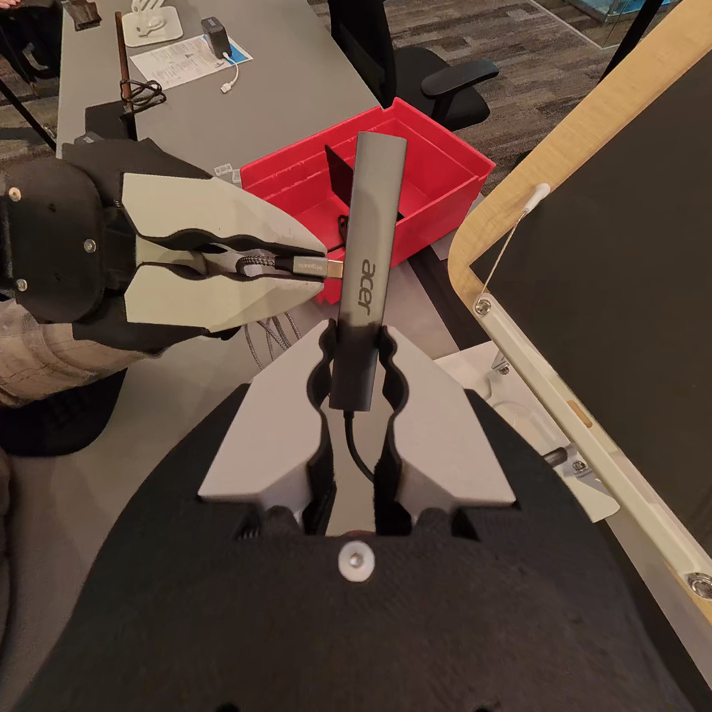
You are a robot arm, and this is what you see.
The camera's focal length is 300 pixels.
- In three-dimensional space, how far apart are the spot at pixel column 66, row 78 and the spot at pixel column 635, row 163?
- About 131.4 cm
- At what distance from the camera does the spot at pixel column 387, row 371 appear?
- About 10.6 cm
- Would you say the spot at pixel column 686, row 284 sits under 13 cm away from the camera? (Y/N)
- N
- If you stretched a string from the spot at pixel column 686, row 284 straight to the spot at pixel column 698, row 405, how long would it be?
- About 6.8 cm
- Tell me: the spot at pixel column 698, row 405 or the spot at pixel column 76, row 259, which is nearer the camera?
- The spot at pixel column 76, row 259
